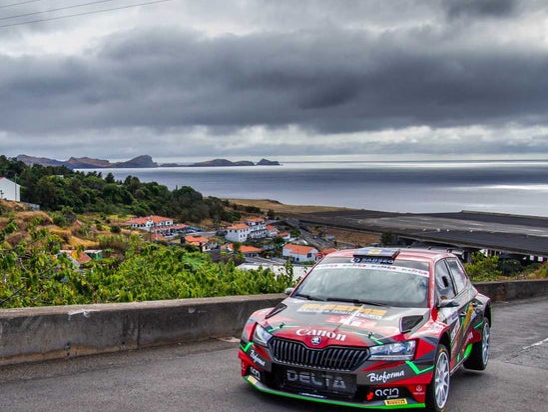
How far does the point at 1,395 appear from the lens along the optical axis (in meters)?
5.18

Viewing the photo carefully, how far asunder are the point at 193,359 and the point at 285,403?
1.90 metres

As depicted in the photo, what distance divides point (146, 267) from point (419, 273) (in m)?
5.40

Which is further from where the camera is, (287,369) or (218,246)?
(218,246)

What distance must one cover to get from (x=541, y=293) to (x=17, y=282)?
16.6 metres

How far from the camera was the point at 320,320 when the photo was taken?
5445mm

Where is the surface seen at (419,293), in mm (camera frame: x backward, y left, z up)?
(-6118, -1556, -938)

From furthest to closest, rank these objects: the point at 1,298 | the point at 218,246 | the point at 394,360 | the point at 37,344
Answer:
1. the point at 218,246
2. the point at 1,298
3. the point at 37,344
4. the point at 394,360

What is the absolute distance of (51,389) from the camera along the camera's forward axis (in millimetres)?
5442

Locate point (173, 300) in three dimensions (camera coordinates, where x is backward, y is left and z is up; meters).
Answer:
(-8.20, 1.48, -1.39)

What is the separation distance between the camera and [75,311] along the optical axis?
6664 millimetres

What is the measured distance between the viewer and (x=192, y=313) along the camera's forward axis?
7.96 metres

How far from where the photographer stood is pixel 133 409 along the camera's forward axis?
16.4 ft

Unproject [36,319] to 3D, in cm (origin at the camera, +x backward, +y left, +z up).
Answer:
(-631, 272, -130)

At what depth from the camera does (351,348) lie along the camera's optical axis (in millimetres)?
5043

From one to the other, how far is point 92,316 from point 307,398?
304cm

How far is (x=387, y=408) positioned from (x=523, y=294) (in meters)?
14.3

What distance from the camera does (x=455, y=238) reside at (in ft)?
233

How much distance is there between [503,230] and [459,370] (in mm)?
78738

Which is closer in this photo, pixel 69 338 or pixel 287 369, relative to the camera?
pixel 287 369

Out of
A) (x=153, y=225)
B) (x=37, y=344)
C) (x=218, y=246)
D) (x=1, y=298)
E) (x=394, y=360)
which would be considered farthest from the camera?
(x=153, y=225)

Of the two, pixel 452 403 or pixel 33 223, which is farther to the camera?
pixel 33 223

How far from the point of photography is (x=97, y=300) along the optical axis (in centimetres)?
852
